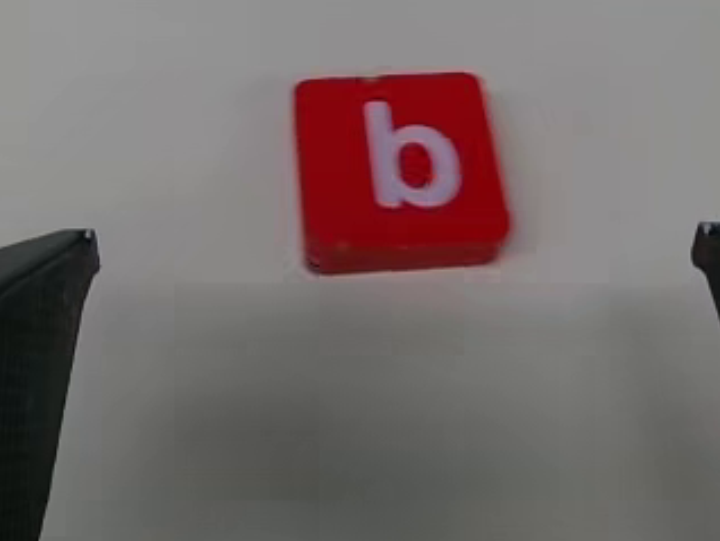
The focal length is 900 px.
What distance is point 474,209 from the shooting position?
5.45 inches

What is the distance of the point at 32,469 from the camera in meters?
0.082

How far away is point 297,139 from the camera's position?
141mm

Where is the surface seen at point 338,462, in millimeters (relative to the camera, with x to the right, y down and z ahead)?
(-3, 26, 126)

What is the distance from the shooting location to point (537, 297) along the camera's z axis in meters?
0.146

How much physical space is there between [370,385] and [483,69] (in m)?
0.066

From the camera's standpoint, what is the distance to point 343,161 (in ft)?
0.458

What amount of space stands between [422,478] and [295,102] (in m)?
0.061

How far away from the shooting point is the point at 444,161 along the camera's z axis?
14.2 centimetres

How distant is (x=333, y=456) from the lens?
0.127 m

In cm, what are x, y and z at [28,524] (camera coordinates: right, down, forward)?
(-3.0, 2.3, 8.1)

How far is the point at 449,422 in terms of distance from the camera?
133 millimetres

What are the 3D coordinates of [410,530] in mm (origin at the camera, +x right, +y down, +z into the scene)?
(6, 33, 119)

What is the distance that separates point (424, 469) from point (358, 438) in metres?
0.010

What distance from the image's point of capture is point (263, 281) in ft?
0.468
